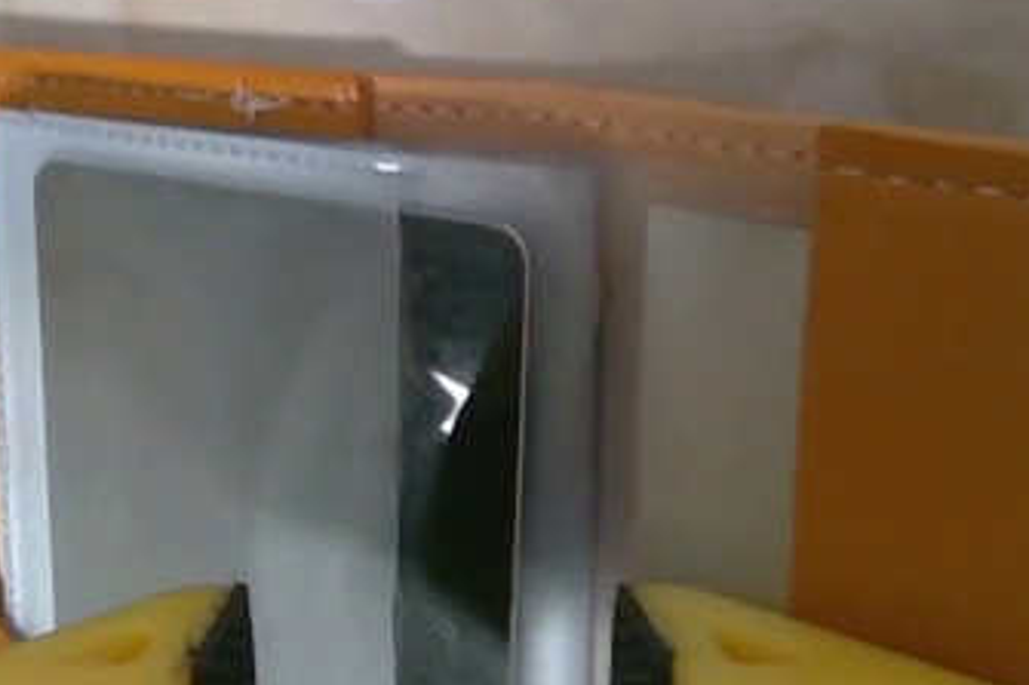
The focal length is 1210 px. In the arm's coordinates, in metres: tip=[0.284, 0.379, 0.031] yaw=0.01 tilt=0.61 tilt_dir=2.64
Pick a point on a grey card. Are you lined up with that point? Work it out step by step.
Grey card: pixel (198, 422)
Where the gripper would land if lowered straight down: (482, 603)
Offset right in the image ~ -0.031 m
Offset up in the image ~ 0.009 m
Image right, in the arm's axes = (cos(yaw), sin(yaw)) = (cos(0.01), sin(0.01)) = (1.000, 0.010)
Image up, in the arm's axes = (-sin(yaw), cos(yaw)) = (-0.010, 1.000)
Move = offset right * image right + offset up * image up = -0.031 * (1.000, 0.010) + 0.009 * (-0.010, 1.000) = (-0.031, 0.009) m
New position = tip + move = (0.284, 0.379) + (-0.031, 0.009) = (0.253, 0.388) m
Length of the move = sqrt((-0.031)**2 + 0.009**2) = 0.032 m
Lined up (within 0.02 m)? 0.032 >= 0.02, so no
